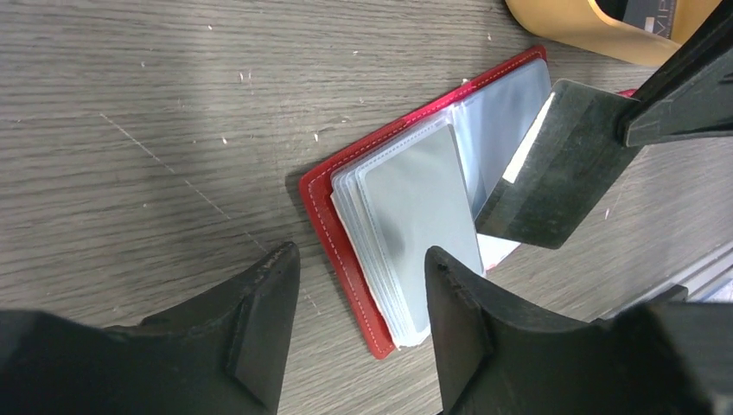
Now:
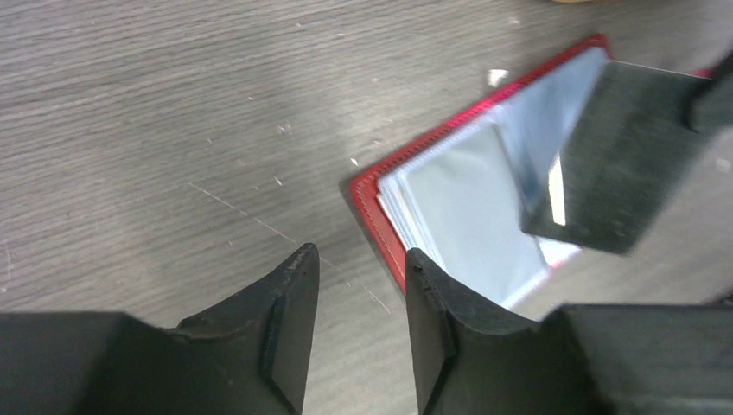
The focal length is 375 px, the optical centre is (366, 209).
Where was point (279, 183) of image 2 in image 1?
[225, 143]
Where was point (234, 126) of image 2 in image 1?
[182, 56]
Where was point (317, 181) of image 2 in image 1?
[271, 151]
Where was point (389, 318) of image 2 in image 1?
[318, 320]
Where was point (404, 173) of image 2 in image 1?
[371, 160]
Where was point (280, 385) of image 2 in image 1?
on the gripper
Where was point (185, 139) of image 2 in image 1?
[108, 53]
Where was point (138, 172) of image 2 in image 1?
[21, 79]
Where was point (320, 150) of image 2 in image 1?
[281, 115]
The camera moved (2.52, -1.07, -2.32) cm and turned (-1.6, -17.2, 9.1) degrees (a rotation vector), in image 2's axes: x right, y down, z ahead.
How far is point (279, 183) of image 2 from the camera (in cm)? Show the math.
In image 1: (225, 143)
Lens distortion: small
Without the rotation = (225, 143) rotated by (1.6, 17.2, -9.1) degrees = (334, 150)
Parallax in x = 334 − 279 = 55 px
Pixels from centre = 334 − 366 = -32 px
Depth = (focal length × move right − pixels from centre × move ahead) ÷ parallax = (375 × 2.52 − (-32) × (-2.32)) ÷ 55 = (945 − 74.24) ÷ 55 = 870.76 ÷ 55 = 15.8 cm
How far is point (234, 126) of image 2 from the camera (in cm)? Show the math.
In image 1: (182, 56)
Lens distortion: small
Without the rotation = (182, 56) rotated by (1.6, 17.2, -9.1) degrees = (286, 80)
Parallax in x = 286 − 234 = 52 px
Pixels from centre = 286 − 366 = -80 px
Depth = (focal length × move right − pixels from centre × move ahead) ÷ parallax = (375 × 2.52 − (-80) × (-2.32)) ÷ 52 = (945 − 185.6) ÷ 52 = 759.4 ÷ 52 = 14.6 cm
